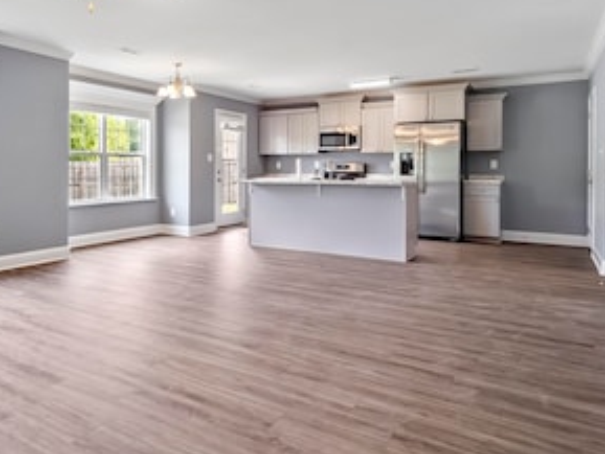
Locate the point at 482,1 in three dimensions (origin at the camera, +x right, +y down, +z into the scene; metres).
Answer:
(1.43, -1.93, 4.50)

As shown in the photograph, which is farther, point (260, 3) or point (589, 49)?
point (589, 49)

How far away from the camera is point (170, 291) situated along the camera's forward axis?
447 centimetres

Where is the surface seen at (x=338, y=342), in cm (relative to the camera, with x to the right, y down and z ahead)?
(17, 72, 345)

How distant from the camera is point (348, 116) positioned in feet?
30.7

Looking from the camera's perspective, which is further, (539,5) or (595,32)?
(595,32)

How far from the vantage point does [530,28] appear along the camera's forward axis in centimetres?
551

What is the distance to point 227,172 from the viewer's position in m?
9.33

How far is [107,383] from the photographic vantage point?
2.51m

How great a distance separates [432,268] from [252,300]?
99.4 inches

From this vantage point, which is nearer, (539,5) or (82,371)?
(82,371)

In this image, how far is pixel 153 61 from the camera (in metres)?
6.10

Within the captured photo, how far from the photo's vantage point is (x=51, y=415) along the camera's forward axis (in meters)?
2.16

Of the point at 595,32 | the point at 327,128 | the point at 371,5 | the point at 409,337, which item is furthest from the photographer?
the point at 327,128

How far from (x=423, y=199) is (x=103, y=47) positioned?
17.9 feet

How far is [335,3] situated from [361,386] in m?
3.08

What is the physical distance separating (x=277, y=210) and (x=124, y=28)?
3291 mm

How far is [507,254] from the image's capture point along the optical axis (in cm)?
738

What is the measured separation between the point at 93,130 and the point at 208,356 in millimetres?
4991

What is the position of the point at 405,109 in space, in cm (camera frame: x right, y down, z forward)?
(153, -196, 861)

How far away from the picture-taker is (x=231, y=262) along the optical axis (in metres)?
6.00

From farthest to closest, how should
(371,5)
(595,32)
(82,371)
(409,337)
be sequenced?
1. (595,32)
2. (371,5)
3. (409,337)
4. (82,371)

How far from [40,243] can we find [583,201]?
25.0ft
